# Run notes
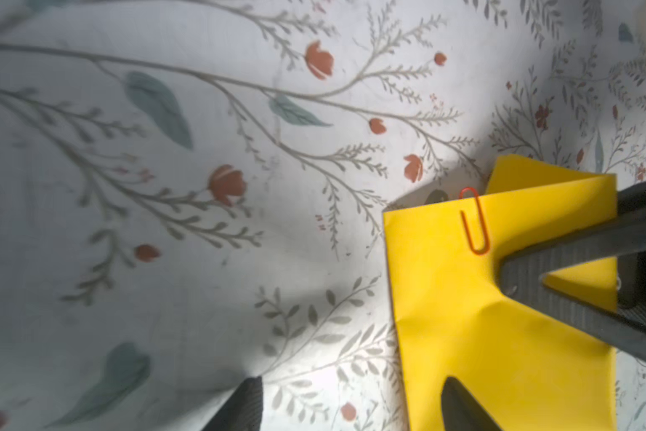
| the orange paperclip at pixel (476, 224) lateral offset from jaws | Right: 5 cm |
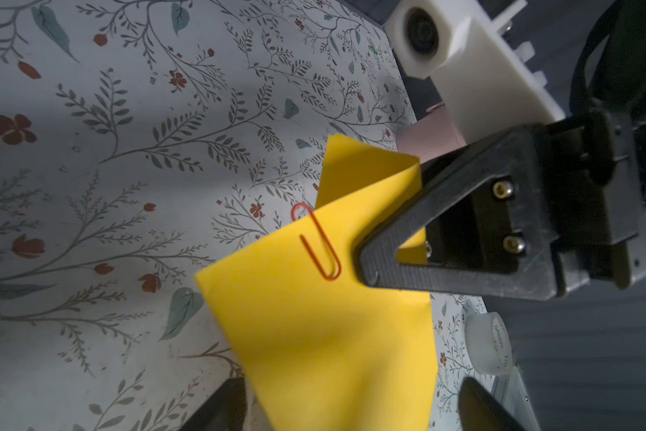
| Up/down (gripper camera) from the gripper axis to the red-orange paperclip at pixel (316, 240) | Up |
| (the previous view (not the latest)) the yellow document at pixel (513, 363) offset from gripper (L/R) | Right: 8 cm |
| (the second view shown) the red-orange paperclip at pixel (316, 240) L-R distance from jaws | Left: 1 cm |
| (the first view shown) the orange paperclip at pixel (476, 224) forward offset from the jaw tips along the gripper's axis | 5 cm |
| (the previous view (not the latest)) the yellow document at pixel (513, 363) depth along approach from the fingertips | 3 cm |
